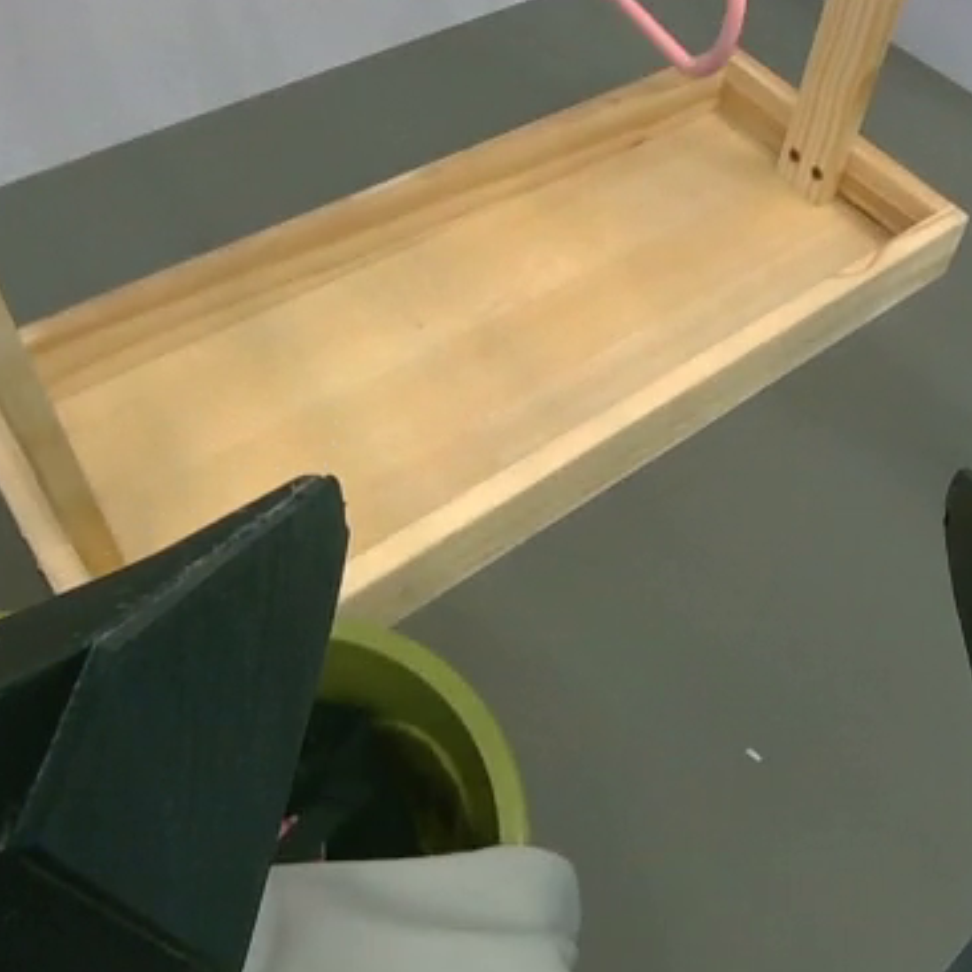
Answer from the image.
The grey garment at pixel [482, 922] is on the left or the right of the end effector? left
